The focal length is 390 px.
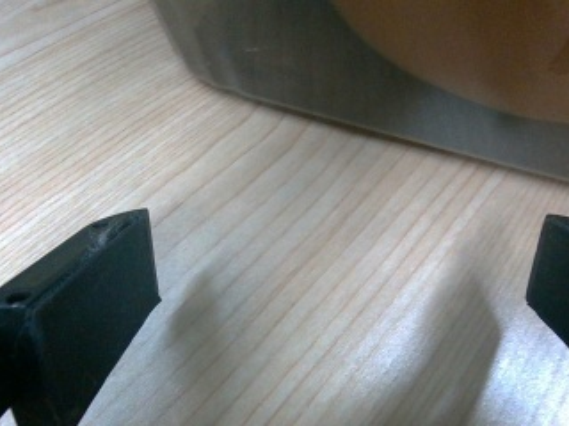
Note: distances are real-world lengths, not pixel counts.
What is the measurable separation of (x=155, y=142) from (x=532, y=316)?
125 mm

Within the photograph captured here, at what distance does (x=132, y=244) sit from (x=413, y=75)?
0.071 meters

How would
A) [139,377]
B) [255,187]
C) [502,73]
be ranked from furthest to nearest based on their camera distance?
[255,187], [139,377], [502,73]

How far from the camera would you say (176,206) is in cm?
11.9

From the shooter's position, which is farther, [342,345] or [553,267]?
[342,345]

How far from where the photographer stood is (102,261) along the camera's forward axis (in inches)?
2.85

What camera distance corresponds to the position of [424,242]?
112 millimetres

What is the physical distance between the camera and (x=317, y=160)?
0.407 ft

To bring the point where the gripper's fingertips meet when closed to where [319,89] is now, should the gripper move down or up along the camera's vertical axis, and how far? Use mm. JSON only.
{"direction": "up", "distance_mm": 39}

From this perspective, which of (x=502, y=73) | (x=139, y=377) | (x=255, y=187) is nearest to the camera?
(x=502, y=73)

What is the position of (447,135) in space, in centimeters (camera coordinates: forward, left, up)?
(11.4, -4.9, 2.3)

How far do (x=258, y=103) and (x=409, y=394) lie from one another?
3.96 inches

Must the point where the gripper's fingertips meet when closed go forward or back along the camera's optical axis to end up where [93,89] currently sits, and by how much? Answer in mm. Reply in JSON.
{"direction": "forward", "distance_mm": 26}

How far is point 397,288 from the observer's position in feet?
0.349

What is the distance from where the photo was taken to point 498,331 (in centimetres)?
10.1

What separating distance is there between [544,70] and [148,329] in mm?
110

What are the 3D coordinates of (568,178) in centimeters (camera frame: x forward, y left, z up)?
(11.2, -8.7, 1.1)

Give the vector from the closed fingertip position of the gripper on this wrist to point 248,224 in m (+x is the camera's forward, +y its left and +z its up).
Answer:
(0.003, 0.027, 0.004)

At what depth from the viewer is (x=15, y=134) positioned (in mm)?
132

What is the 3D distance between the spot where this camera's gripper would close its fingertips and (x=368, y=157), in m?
0.030

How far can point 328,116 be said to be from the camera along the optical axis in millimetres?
125

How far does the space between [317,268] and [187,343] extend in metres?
0.040

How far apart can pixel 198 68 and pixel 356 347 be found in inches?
3.89

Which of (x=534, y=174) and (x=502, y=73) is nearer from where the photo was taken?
(x=502, y=73)

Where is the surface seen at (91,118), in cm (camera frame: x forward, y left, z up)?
(13.4, 6.5, 3.2)

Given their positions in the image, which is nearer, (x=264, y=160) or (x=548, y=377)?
(x=548, y=377)

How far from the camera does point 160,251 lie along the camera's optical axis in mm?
114
